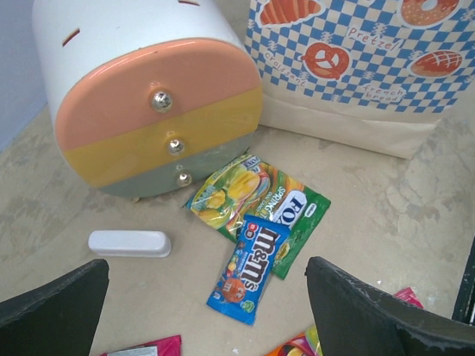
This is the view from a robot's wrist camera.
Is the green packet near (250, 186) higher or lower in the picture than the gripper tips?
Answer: Higher.
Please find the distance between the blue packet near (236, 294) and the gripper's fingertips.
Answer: 298 mm.
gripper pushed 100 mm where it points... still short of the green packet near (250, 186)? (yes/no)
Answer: Yes.
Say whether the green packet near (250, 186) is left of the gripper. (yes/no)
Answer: No.
